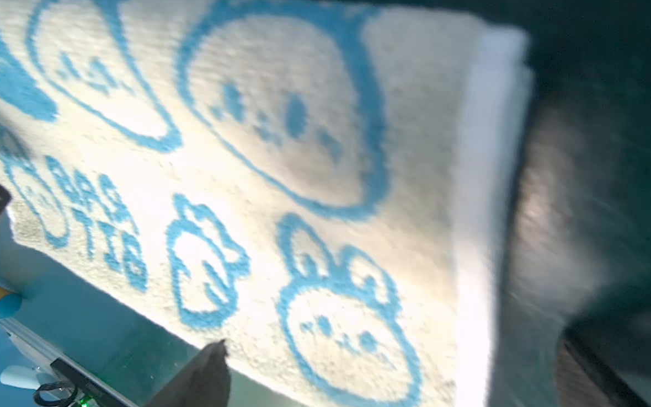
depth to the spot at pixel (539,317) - 4 in
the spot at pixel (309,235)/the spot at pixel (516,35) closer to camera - the spot at pixel (516,35)
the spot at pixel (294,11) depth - 3 in
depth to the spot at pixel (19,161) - 7 in
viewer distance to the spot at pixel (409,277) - 4 in
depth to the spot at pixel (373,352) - 5 in
